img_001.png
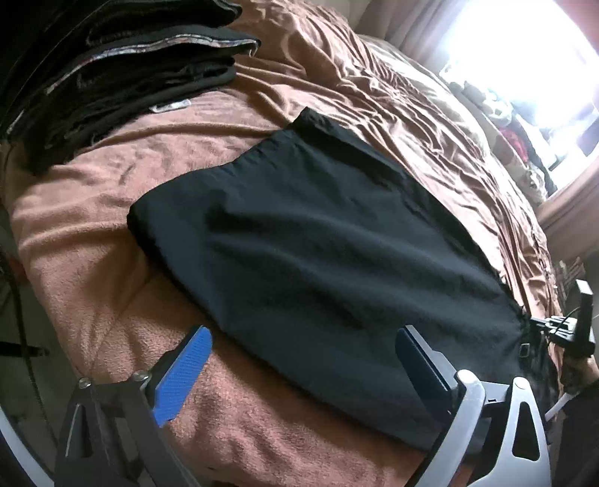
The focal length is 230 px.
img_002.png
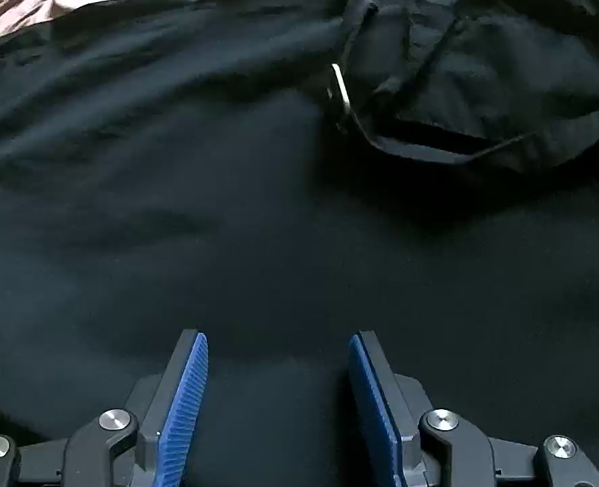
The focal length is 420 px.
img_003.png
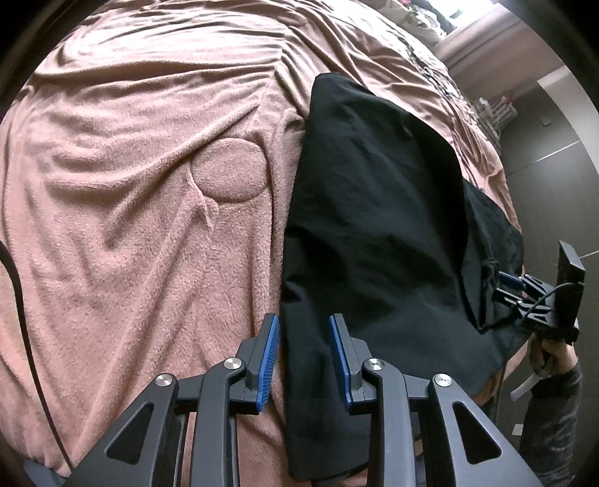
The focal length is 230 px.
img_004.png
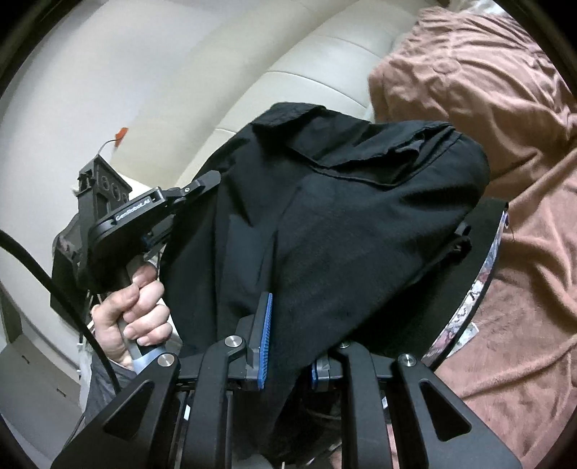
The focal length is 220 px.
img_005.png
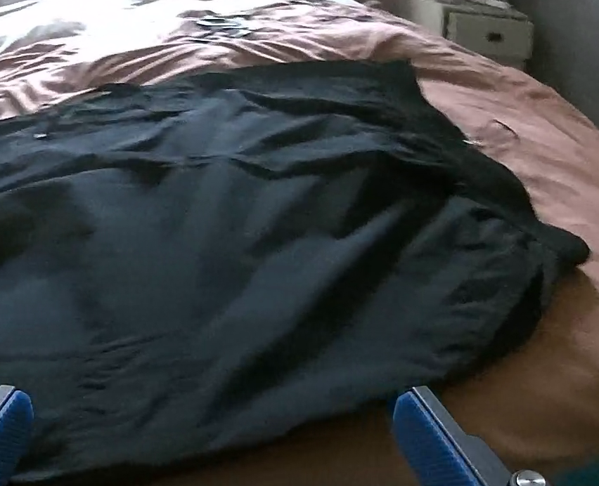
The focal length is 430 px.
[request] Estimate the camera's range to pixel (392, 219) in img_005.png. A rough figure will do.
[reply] ~25 centimetres
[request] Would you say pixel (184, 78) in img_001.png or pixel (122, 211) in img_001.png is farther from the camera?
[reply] Pixel (184, 78) in img_001.png
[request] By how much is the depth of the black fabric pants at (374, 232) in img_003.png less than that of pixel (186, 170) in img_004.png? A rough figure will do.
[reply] 43 centimetres
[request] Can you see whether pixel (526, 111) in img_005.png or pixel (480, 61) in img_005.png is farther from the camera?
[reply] Pixel (480, 61) in img_005.png
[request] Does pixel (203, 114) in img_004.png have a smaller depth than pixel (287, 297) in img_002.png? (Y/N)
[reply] N
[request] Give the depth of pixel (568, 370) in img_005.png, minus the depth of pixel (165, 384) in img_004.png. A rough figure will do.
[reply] 14 centimetres
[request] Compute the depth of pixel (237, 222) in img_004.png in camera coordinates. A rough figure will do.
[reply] ~17 centimetres
